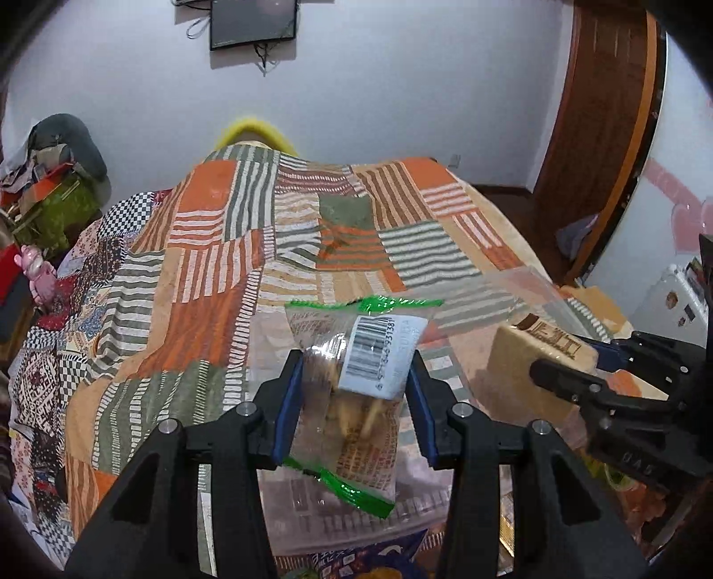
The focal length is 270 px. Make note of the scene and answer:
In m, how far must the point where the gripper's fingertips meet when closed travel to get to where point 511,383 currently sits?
0.12

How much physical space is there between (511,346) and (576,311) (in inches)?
7.82

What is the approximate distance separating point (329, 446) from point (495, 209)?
1.907ft

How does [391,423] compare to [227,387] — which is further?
[227,387]

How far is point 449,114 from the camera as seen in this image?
4.484 feet

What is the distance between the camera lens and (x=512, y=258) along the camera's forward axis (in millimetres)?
417

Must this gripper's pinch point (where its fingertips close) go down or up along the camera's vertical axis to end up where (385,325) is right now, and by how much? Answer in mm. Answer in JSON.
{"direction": "up", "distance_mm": 20}

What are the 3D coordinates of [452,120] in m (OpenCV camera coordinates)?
(0.593, -1.048, 1.397)

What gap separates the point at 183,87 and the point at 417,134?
1.33 metres

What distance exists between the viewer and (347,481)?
0.10 m

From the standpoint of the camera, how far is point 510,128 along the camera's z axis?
1.51 metres

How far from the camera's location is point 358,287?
0.38 metres

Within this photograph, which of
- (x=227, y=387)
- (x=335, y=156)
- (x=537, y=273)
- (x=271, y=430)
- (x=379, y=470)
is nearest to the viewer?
(x=271, y=430)

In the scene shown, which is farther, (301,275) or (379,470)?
(301,275)

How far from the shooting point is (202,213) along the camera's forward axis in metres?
0.47

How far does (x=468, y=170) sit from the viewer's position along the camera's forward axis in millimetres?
1713

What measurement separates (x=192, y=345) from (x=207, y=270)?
0.20 metres

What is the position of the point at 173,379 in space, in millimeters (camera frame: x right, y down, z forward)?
(-183, 90, 216)

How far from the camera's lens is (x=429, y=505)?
0.15 metres

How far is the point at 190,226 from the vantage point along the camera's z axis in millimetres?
453

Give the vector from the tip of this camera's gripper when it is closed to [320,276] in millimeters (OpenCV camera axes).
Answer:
(-53, -52, 262)

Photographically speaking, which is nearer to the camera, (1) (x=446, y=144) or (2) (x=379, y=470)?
(2) (x=379, y=470)

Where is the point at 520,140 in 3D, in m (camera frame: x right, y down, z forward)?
(1.246, -1.131, 1.596)

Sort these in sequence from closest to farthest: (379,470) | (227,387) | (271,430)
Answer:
(271,430), (379,470), (227,387)

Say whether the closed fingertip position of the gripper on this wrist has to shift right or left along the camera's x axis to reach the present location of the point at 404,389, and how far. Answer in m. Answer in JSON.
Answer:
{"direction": "right", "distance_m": 0.019}

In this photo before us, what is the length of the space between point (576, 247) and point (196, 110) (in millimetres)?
2217

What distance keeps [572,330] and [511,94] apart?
191.3 cm
